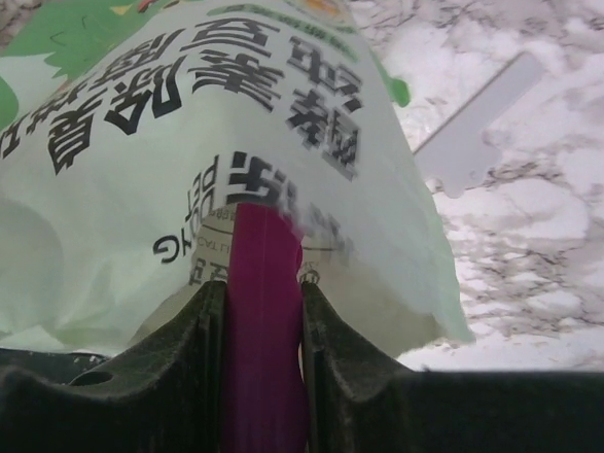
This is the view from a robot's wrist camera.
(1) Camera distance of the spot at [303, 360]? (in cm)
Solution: 10.9
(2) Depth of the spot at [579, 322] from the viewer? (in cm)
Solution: 39.7
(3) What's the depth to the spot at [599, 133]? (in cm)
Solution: 31.9
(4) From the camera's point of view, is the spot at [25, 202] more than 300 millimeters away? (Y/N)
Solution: N
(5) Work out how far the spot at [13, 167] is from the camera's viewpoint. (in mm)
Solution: 150
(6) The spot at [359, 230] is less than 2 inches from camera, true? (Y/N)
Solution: N
